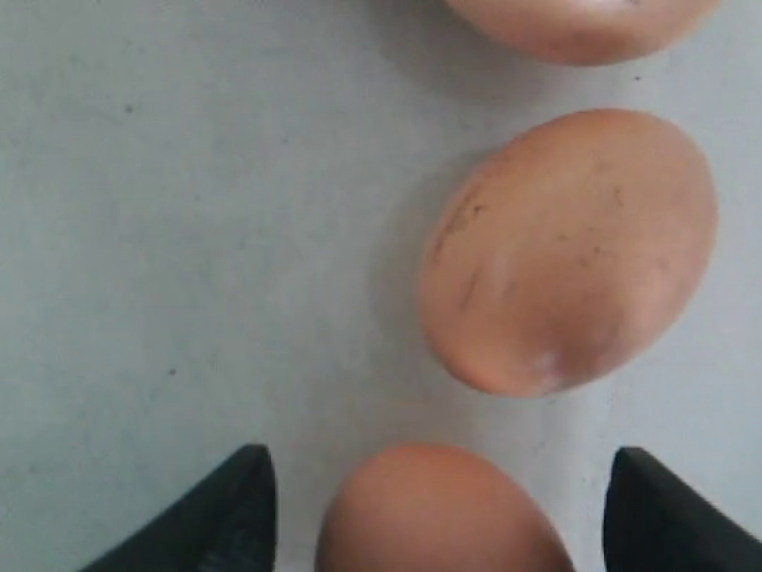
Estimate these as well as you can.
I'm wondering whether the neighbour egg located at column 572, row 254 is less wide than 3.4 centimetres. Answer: No
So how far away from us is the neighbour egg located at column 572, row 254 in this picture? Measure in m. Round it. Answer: Around 0.11 metres
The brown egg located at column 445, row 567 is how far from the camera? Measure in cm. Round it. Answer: Around 10 centimetres
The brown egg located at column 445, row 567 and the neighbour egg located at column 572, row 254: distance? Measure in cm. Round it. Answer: Around 5 centimetres
